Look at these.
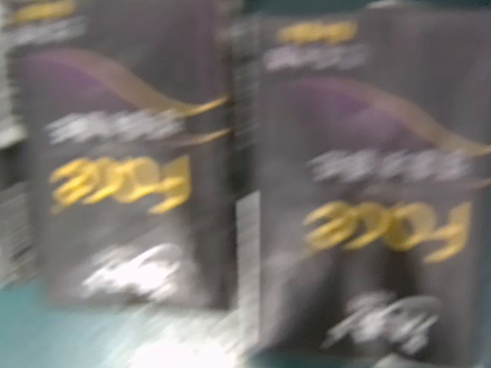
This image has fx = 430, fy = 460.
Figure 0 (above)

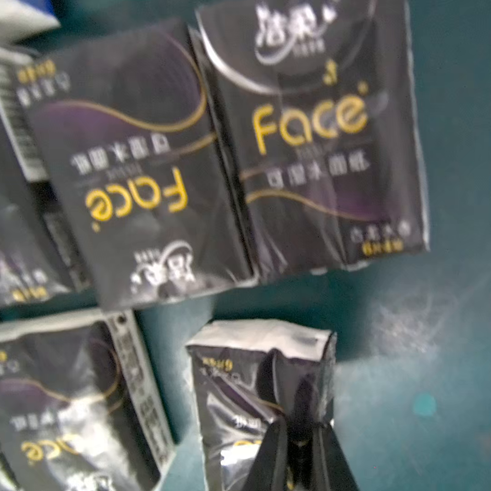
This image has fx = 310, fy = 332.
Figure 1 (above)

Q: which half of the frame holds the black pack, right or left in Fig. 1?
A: Left.
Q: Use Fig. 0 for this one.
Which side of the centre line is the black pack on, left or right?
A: Right.
